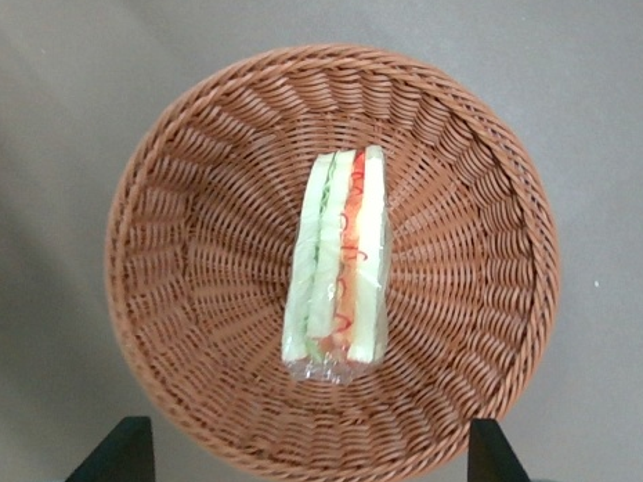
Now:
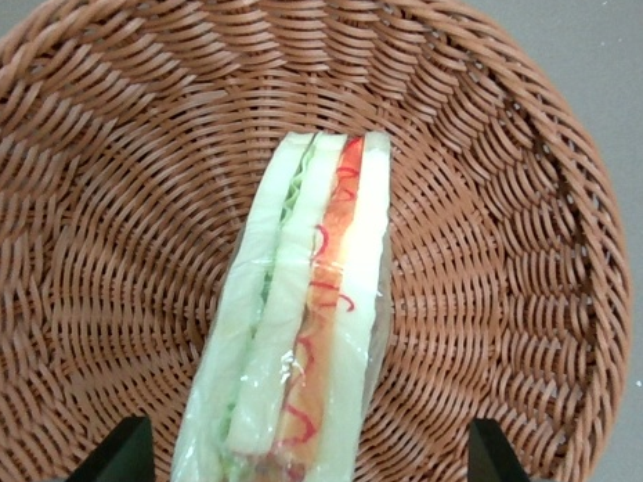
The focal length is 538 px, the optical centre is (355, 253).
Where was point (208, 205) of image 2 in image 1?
[275, 209]
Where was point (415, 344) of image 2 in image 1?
[424, 277]
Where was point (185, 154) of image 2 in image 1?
[257, 179]
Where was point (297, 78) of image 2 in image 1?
[319, 116]
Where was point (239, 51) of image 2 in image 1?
[279, 109]
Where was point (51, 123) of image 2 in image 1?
[177, 177]
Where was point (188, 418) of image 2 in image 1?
[286, 325]
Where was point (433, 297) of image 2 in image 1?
[431, 244]
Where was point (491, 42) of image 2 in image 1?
[433, 79]
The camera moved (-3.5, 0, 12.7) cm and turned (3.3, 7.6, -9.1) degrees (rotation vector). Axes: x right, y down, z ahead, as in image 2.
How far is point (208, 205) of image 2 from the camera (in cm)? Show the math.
In image 1: (275, 209)
Lens distortion: small
Without the rotation = (275, 209) rotated by (-3.3, -7.6, 9.1) degrees = (207, 221)
Parallax in y = 221 − 205 = 16 px
Pixels from centre = 221 − 253 = -32 px
Depth = (focal length × move down − pixels from centre × move ahead) / parallax = (538 × 0 − (-32) × 12.7) / 16 = (0 − (-406.4)) / 16 = 406.4 / 16 = 25.4 cm
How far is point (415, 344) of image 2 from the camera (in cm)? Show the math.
In image 1: (424, 277)
Lens distortion: small
Without the rotation = (424, 277) rotated by (-3.3, -7.6, 9.1) degrees = (346, 313)
Parallax in x = 346 − 415 = -69 px
Pixels from centre = 346 − 355 = -9 px
Depth = (focal length × move right − pixels from centre × move ahead) / parallax = (538 × (-3.5) − (-9) × 12.7) / (-69) = (-1883 − (-114.3)) / (-69) = -1768.7 / (-69) = 25.6 cm
